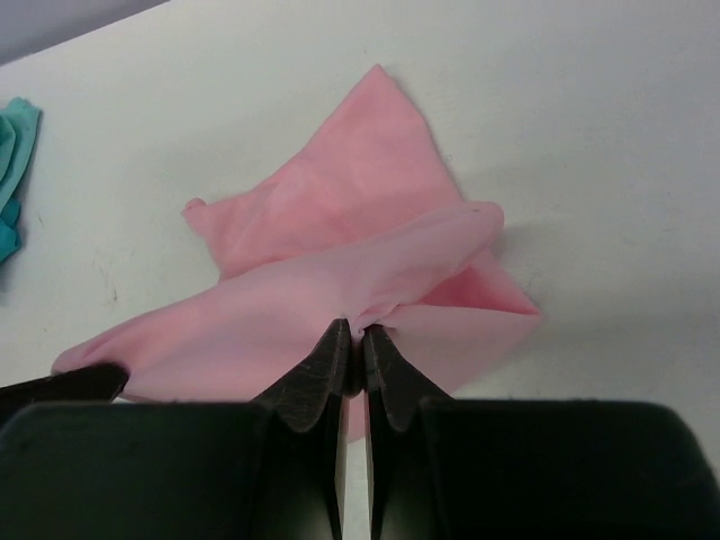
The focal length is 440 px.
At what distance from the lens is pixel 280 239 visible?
0.36 meters

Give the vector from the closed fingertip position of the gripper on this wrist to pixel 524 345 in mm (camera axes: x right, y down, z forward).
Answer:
(118, 35, 155)

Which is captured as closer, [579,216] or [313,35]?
[579,216]

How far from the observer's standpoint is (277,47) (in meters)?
0.39

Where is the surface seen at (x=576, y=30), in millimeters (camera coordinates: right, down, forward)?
(155, -168, 310)

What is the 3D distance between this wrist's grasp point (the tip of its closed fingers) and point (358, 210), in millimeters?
208

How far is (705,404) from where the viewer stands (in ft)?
0.88

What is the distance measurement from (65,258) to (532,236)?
17.30 inches

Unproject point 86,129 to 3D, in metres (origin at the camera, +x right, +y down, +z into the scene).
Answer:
(-0.278, -0.142, 0.449)

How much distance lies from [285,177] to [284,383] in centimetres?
29.9

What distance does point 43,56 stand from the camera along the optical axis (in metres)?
0.48

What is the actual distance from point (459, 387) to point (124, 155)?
0.38m

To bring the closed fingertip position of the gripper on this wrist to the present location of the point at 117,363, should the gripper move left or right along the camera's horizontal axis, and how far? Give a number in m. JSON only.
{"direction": "left", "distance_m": 0.115}

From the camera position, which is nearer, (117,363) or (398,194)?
(117,363)

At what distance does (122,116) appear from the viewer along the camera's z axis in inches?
17.12

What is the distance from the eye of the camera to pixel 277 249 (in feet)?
1.19

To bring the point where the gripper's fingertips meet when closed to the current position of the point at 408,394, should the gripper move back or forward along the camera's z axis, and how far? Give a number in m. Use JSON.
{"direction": "back", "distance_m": 0.067}

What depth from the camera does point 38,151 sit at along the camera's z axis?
468 mm

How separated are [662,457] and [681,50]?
359mm

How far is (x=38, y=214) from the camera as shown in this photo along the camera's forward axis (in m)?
0.46

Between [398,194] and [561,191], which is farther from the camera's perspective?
[398,194]

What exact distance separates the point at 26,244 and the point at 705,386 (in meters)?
0.61

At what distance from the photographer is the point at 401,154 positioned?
0.34m

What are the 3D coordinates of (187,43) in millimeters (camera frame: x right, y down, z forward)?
(-162, -214, 416)

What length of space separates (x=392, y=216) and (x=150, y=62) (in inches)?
11.62

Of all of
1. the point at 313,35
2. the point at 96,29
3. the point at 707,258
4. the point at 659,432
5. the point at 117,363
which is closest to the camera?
the point at 659,432

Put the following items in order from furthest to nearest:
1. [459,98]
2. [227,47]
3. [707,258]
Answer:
[227,47] → [459,98] → [707,258]
